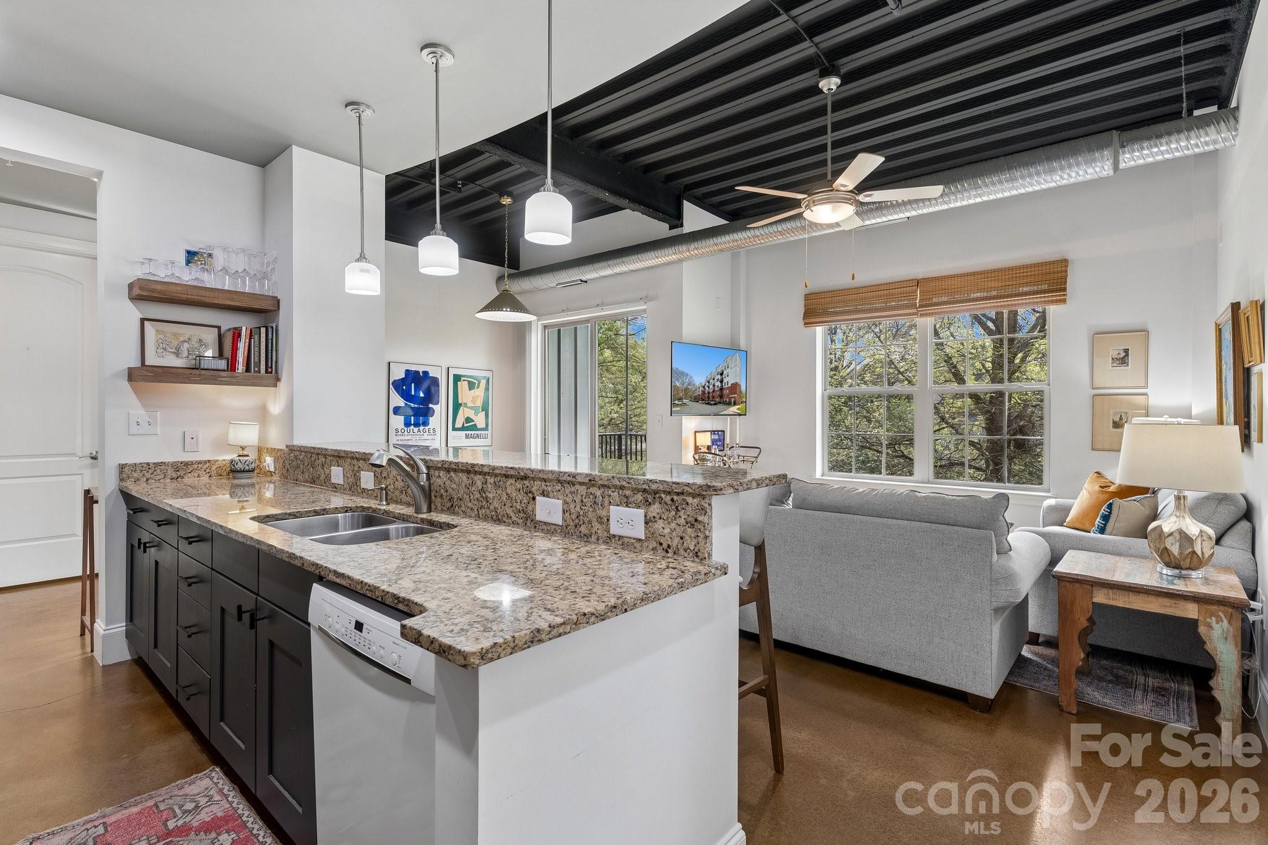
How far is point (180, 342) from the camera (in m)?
3.037
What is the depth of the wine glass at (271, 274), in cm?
317.0
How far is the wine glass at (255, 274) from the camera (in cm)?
318.1
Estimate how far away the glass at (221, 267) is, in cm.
299.9
